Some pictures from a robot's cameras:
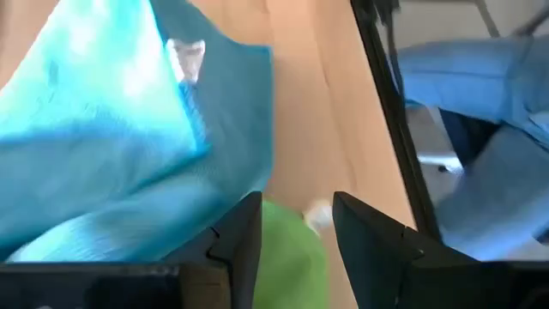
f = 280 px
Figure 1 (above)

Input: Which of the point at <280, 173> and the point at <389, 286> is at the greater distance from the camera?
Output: the point at <280, 173>
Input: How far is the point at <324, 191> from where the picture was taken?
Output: Its depth is about 22.8 cm.
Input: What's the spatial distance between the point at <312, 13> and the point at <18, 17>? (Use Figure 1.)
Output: ~25.6 cm
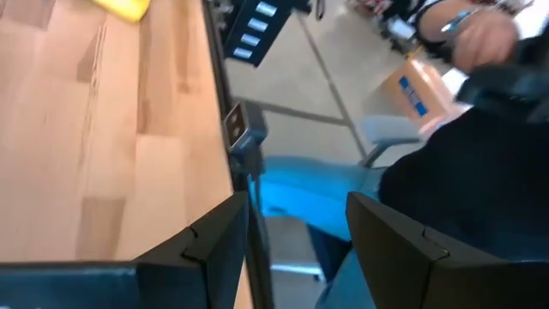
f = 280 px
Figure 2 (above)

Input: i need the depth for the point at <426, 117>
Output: 244.6 cm from the camera.
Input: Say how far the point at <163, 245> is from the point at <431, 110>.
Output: I get 276.7 cm.
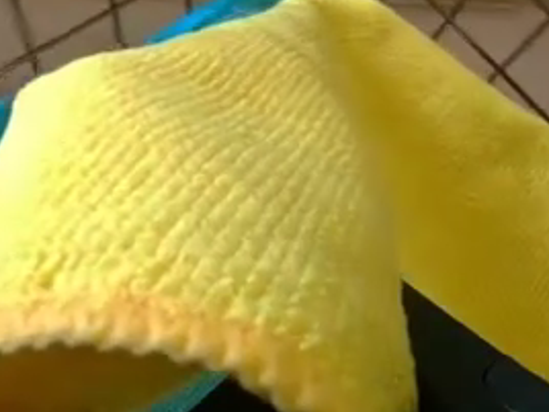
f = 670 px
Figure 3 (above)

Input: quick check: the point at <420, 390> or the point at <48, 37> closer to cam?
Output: Closer: the point at <420, 390>
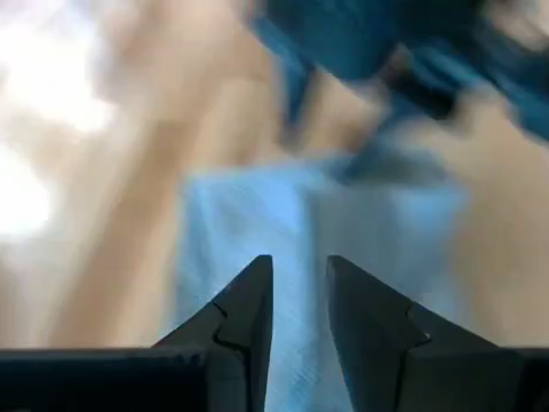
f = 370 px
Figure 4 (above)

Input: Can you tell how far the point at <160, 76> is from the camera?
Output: Around 30.1 cm.
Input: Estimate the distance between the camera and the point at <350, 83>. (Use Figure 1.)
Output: Roughly 26.7 cm from the viewpoint.
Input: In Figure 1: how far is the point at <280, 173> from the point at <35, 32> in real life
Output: Roughly 22.6 cm.
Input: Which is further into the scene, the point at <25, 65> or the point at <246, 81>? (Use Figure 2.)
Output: The point at <246, 81> is further away.
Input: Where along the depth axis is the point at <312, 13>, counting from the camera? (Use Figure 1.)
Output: Roughly 28.6 cm from the viewpoint.
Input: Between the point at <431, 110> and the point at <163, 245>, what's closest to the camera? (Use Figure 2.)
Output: The point at <163, 245> is closer.
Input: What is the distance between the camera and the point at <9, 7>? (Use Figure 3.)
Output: Roughly 23.5 cm.
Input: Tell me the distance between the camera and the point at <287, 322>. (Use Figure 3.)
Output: Approximately 6.8 cm.
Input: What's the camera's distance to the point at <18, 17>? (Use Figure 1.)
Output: Looks like 22.2 cm.
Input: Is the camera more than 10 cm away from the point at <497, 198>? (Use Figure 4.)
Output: yes
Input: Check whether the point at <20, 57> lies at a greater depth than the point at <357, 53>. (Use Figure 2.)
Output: no
